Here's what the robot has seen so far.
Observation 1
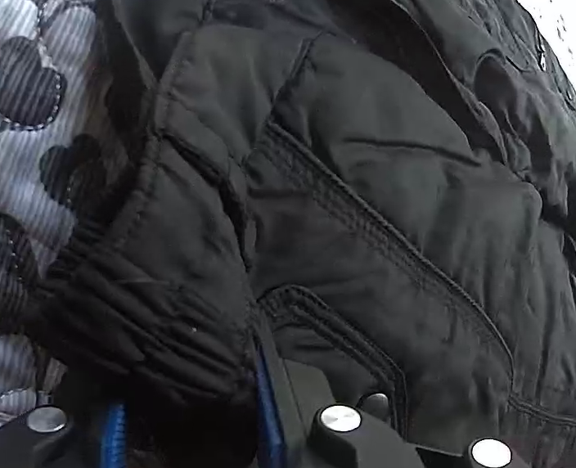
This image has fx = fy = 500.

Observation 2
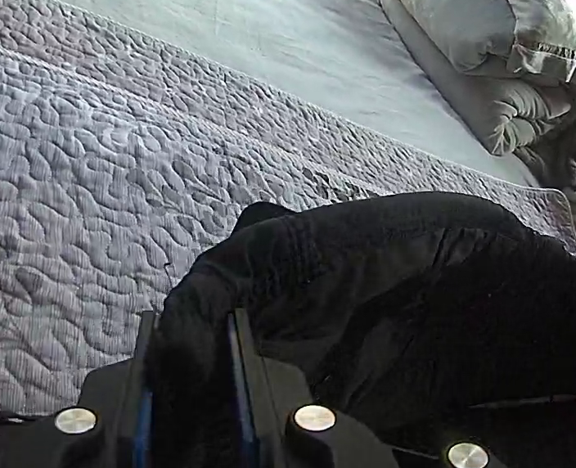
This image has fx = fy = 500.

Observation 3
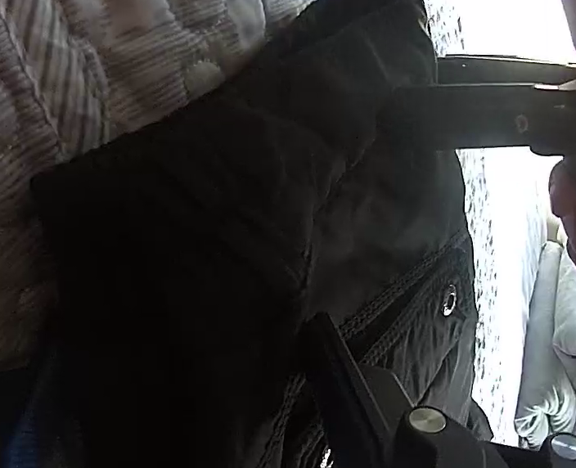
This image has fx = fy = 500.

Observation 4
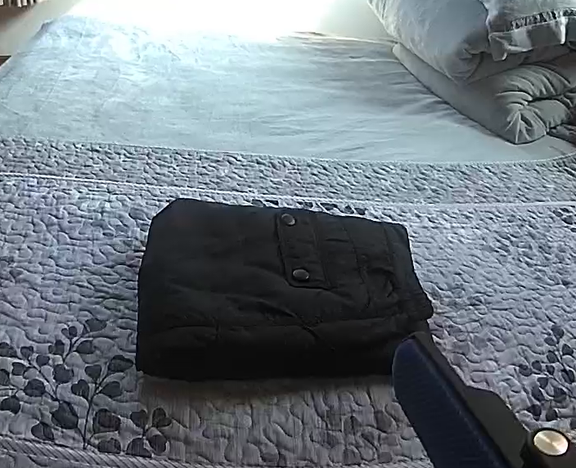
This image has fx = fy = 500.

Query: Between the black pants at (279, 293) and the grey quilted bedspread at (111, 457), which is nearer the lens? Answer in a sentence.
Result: Between the black pants at (279, 293) and the grey quilted bedspread at (111, 457), the nearer to the camera turns out to be the grey quilted bedspread.
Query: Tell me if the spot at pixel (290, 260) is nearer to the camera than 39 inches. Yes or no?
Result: Yes
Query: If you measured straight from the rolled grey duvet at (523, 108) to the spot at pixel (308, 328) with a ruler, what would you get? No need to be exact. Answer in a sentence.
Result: The vector from the rolled grey duvet at (523, 108) to the spot at pixel (308, 328) has a length of 39 inches.
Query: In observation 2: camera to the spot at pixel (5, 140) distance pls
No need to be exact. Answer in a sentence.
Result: From where the picture was taken, the spot at pixel (5, 140) is about 14 inches away.
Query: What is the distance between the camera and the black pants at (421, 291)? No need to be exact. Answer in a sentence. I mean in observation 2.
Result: From where the picture was taken, the black pants at (421, 291) are about 7 inches away.
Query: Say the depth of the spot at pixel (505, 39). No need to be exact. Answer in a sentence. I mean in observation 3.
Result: The spot at pixel (505, 39) is at a depth of 42 inches.
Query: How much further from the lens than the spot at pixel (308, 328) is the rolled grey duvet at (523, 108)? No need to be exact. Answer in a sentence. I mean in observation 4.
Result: The depth gap between the spot at pixel (308, 328) and the farther rolled grey duvet at (523, 108) is 27 inches.
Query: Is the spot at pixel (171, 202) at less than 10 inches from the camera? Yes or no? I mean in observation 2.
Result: No
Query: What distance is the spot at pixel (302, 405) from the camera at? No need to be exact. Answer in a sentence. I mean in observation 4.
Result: Relative to the camera, the spot at pixel (302, 405) sits at a depth of 19 inches.
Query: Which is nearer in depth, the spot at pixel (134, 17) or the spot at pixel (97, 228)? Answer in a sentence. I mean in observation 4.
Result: Between the spot at pixel (97, 228) and the spot at pixel (134, 17), the nearer to the camera turns out to be the spot at pixel (97, 228).
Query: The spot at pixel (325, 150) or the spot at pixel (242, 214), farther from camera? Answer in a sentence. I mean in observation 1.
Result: Of the pair the spot at pixel (325, 150) and the spot at pixel (242, 214), the one farther out is the spot at pixel (325, 150).
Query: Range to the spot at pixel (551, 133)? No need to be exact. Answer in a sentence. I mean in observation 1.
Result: Measured from the camera, the spot at pixel (551, 133) is 11 inches away.
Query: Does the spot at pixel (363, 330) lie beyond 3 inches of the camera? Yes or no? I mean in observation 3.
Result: Yes
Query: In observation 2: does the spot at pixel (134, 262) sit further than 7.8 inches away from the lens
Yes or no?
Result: Yes
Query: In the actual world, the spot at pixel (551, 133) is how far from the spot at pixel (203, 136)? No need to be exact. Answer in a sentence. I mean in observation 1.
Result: The actual distance between the spot at pixel (551, 133) and the spot at pixel (203, 136) is close to 10 inches.
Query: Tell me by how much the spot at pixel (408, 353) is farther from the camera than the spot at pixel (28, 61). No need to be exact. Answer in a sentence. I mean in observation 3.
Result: Relative to the spot at pixel (28, 61), the spot at pixel (408, 353) is further back by 3 inches.
